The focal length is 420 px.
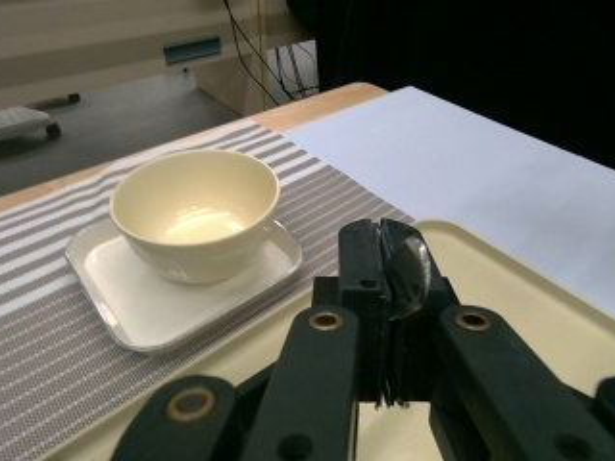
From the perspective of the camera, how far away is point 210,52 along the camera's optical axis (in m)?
1.500

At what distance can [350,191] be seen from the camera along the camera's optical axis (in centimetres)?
43.1

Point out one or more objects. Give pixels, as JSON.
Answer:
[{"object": "spoon", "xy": [410, 271]}]

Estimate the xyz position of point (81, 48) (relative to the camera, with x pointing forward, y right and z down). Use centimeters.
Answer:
(125.1, -66.2, -53.4)

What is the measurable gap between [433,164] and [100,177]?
1.192ft

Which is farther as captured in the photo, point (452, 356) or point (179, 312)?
point (179, 312)

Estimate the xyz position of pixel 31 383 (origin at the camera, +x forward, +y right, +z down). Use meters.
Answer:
(0.267, -0.171, 0.095)

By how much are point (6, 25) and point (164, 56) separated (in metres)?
0.420

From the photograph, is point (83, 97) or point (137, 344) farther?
point (83, 97)

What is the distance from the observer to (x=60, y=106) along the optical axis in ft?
6.156

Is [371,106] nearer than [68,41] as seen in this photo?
Yes

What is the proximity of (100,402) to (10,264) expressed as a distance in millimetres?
164

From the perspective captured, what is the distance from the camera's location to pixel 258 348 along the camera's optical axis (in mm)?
283

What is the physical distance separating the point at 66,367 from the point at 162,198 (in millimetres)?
138

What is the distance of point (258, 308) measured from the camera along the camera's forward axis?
1.021 feet

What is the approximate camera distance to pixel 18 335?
0.967 feet

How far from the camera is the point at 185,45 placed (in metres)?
1.430

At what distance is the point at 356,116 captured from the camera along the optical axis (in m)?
0.568
